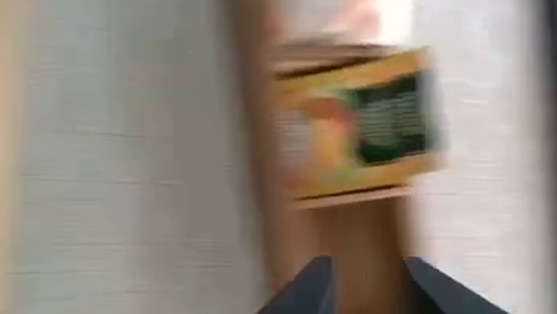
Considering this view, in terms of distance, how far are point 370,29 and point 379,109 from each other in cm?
3.9

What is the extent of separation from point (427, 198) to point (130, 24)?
0.21 m

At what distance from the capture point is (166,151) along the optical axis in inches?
10.39

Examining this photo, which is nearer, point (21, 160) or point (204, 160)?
point (21, 160)

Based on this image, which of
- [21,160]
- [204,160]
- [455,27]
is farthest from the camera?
[455,27]

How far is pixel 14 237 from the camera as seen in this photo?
0.765 feet

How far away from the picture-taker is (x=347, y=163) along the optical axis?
24.8 cm

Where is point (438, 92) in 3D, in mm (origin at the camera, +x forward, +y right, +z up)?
(337, 112, 45)

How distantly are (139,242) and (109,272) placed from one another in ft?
0.07

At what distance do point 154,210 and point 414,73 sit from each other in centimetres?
14.8

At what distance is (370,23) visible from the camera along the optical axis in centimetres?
24.3

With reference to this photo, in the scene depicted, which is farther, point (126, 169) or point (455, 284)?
point (126, 169)

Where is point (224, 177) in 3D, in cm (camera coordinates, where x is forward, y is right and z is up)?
(27.2, -2.9, -1.1)

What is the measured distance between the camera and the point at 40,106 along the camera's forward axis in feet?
0.81

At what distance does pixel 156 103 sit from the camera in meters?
0.27

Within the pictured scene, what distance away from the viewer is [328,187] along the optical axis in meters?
0.25

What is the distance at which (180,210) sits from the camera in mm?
261
